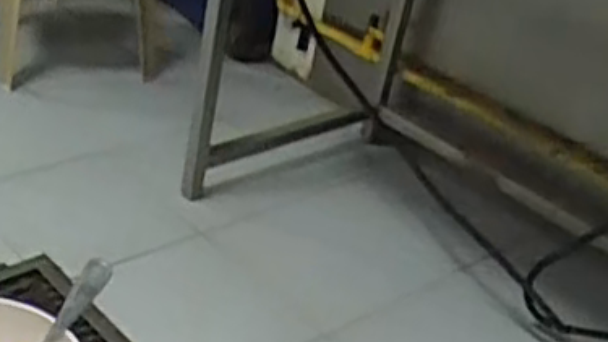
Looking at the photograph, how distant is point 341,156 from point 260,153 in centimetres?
24.7

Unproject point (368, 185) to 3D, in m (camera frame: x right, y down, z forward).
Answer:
(0.179, 0.041, 2.771)

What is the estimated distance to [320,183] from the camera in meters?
2.774

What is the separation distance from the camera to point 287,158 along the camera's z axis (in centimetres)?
275.3

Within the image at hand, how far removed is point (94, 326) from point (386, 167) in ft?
3.627

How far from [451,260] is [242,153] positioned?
2.077 feet

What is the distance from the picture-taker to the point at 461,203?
2824mm

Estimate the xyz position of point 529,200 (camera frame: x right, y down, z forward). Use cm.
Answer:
(64.1, 8.5, 288.4)

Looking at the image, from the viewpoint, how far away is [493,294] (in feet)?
7.500

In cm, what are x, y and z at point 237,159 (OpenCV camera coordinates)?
(-18.3, -3.1, 268.5)

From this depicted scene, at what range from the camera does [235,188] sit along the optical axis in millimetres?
2754

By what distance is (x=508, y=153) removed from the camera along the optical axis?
110.56 inches

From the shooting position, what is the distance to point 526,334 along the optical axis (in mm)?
2227

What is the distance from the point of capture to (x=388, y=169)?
277.9 centimetres

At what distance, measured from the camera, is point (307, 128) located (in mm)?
2835

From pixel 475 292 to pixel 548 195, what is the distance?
78.3 centimetres

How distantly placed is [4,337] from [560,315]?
1.739 metres

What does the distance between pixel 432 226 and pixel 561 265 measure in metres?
0.480
